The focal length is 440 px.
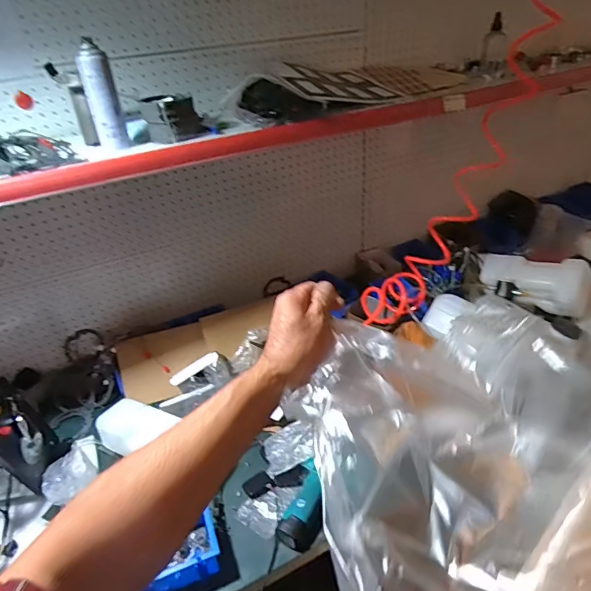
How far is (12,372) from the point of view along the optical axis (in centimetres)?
111.4

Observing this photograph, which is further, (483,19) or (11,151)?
(483,19)

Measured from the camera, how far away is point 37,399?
1097 mm

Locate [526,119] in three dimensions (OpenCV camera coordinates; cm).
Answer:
(86.7, -66.0, 165.4)

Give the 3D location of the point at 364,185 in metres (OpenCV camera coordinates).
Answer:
(0.227, -0.360, 1.438)

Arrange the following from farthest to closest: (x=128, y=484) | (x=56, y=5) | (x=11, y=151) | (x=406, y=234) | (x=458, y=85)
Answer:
(x=406, y=234)
(x=458, y=85)
(x=56, y=5)
(x=11, y=151)
(x=128, y=484)

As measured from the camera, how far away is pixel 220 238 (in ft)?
4.213

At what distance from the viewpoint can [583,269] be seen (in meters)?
1.124

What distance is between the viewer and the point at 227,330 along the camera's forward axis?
49.96 inches

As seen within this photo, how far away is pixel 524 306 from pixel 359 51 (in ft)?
2.748

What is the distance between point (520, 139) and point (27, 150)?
1.659 metres

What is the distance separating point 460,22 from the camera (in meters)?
1.250

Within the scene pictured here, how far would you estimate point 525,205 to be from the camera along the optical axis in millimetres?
1687

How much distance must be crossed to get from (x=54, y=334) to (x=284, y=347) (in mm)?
922

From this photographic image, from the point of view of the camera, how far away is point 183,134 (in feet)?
2.887

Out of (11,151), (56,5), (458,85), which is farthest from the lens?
(458,85)

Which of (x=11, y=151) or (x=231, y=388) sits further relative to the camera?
(x=11, y=151)

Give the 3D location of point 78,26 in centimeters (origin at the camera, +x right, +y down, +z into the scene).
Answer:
(-46.1, -57.2, 93.8)

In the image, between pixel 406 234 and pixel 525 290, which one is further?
pixel 406 234

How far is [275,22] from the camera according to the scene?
1.095 metres

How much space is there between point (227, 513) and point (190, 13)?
3.572 feet

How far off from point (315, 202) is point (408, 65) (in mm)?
475

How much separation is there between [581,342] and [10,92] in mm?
1464
